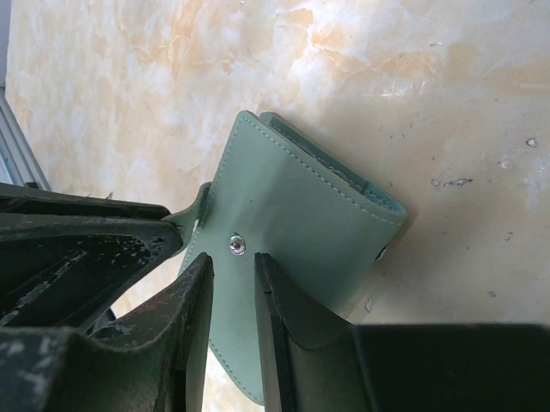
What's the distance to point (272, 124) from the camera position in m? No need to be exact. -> 0.16 m
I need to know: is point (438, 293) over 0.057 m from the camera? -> yes
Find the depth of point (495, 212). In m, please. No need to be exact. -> 0.11 m
